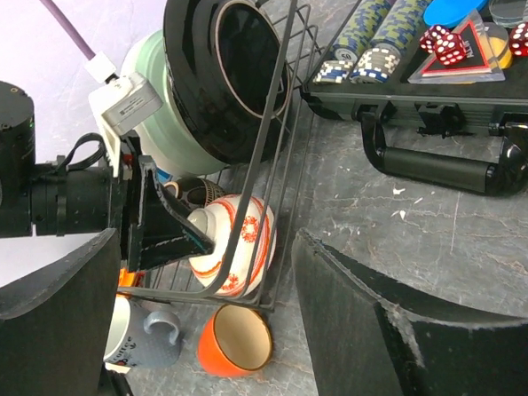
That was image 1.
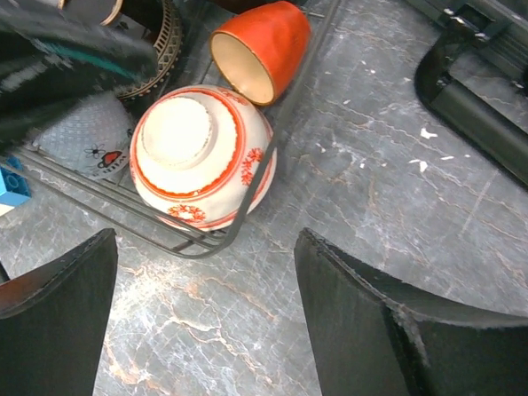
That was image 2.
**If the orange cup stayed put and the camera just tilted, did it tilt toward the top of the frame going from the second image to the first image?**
yes

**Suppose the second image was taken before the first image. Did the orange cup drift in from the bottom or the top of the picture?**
the top

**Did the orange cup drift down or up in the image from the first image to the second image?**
up

